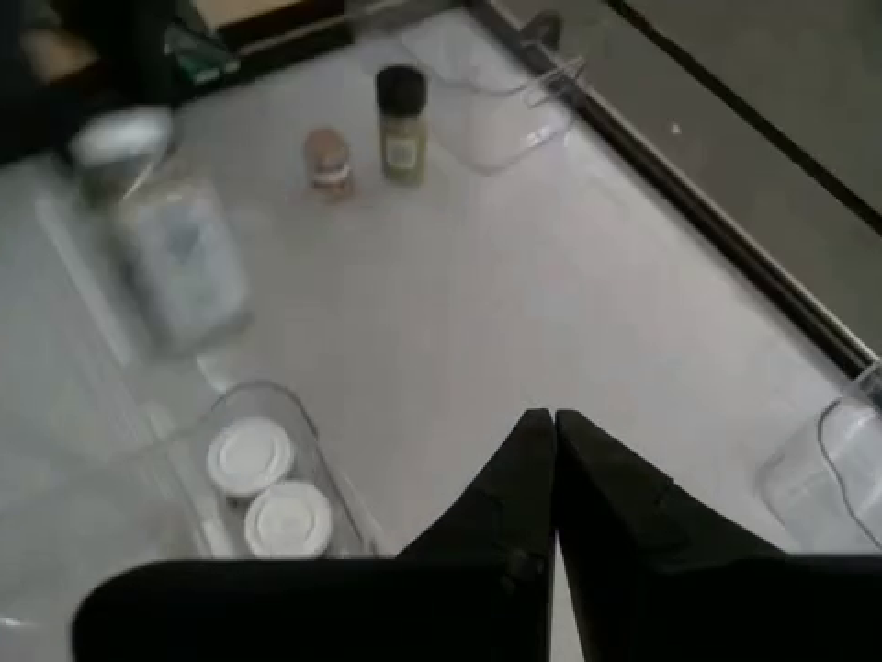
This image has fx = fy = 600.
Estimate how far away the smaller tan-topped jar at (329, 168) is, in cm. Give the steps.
Actual size ≈ 6.6 cm
Endpoints: (322, 127), (335, 200)
Apparent size = √((335 - 322)² + (200 - 127)²) = 74 px
Depth = focal length · actual size / apparent size = 600 · 6.6 / 74 = 53.5 cm
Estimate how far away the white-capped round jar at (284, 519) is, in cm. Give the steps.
Actual size ≈ 4.4 cm
Endpoints: (247, 519), (331, 519)
Apparent size = 331 - 247 = 84 px
Depth = focal length · actual size / apparent size = 600 · 4.4 / 84 = 31.4 cm
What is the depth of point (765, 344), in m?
0.540
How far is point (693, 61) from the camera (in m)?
2.065
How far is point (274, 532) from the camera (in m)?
0.314
